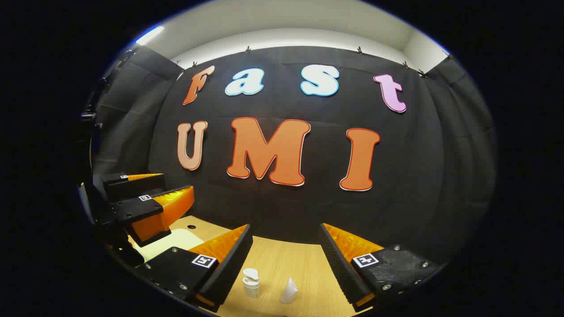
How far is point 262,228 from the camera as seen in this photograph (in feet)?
2.089

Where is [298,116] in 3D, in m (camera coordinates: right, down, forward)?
(0.072, -0.208, 0.593)

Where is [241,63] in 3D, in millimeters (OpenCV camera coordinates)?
(-255, -676, 684)

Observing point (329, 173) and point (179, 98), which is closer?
point (329, 173)

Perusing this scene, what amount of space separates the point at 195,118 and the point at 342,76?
83.3 centimetres

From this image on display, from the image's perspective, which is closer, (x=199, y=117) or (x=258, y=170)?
(x=258, y=170)

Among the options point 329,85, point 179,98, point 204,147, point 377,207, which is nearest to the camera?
point 377,207

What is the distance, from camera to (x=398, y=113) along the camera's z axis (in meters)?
0.511

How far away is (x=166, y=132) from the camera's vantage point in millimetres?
736

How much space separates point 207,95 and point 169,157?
1.652ft

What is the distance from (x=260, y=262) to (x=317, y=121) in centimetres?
72.0

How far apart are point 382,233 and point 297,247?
0.461 m

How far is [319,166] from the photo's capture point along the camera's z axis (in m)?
0.569

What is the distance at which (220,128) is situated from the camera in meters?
0.650

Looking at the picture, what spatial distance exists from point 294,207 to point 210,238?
46.7 cm

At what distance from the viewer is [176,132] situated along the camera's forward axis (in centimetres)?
71.3

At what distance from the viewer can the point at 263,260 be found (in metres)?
0.454

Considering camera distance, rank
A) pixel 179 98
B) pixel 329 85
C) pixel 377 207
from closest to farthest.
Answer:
pixel 377 207
pixel 329 85
pixel 179 98

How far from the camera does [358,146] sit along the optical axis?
1.800 feet

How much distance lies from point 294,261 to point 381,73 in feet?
3.816

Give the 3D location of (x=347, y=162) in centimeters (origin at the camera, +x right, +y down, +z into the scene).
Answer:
(27.0, 1.5, 55.4)

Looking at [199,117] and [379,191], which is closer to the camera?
[379,191]

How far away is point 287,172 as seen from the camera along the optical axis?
58.2 cm
